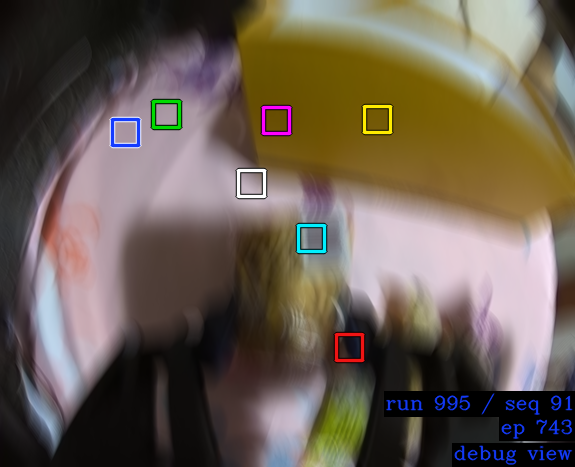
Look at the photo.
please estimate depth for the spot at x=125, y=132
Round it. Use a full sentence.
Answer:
The spot at x=125, y=132 has a depth from the camera of 20 centimetres.
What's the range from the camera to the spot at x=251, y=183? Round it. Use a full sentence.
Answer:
Relative to the camera, the spot at x=251, y=183 sits at a depth of 17 centimetres.
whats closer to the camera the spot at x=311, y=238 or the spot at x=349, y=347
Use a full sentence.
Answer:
Comparing how far the spot at x=311, y=238 and the spot at x=349, y=347 are from the camera, the nearer is the spot at x=349, y=347.
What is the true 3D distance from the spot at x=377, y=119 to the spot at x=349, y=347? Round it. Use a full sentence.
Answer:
The spot at x=377, y=119 and the spot at x=349, y=347 sit about 11 centimetres from each other.
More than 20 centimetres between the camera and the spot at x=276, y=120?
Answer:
No.
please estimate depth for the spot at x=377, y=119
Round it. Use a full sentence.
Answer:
From the look of it, the spot at x=377, y=119 is 9 centimetres from the camera.
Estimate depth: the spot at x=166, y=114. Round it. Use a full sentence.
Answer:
The spot at x=166, y=114 sits 21 centimetres from the camera.
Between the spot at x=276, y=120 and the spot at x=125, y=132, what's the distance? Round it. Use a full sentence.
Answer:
In the real scene, the spot at x=276, y=120 and the spot at x=125, y=132 are separated by 22 centimetres, point to point.
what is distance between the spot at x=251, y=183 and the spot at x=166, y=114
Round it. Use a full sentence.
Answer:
The distance separating the spot at x=251, y=183 and the spot at x=166, y=114 is roughly 15 centimetres.
